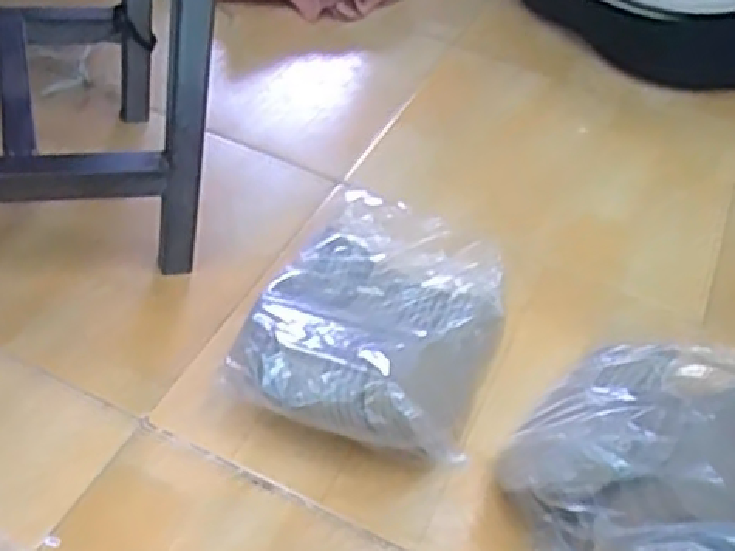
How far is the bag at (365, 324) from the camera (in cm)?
77.6
